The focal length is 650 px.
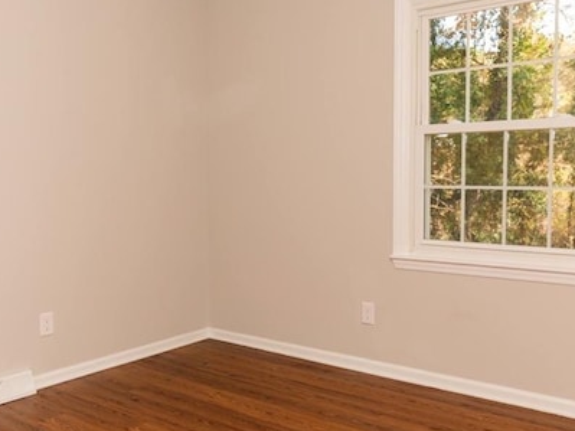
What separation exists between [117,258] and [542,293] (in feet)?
7.85

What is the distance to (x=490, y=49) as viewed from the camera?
3.37 meters

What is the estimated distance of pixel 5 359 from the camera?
336cm

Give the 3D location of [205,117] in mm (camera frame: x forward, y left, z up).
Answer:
(4475, 572, 681)

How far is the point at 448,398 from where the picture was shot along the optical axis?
3.38 metres

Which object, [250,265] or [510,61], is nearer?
[510,61]

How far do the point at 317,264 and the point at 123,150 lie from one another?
1.38 meters

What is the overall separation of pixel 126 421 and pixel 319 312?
1.41 metres

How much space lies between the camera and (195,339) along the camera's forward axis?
14.6ft

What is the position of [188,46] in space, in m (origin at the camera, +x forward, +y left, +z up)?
(4.33, 0.67, 1.14)

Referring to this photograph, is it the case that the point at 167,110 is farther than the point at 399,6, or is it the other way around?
the point at 167,110

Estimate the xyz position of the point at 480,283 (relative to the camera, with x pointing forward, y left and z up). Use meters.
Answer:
(3.39, -0.99, -0.35)

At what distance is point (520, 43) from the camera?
129 inches

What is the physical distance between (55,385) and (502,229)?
2550 mm

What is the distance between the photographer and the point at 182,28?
4.28 meters

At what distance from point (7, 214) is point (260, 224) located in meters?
1.59

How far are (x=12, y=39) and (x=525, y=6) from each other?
2.61 metres

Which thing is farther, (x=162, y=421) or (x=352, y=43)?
(x=352, y=43)

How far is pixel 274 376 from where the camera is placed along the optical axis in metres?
3.70

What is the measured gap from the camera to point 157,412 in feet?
10.3

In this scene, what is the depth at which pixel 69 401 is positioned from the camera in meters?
3.30
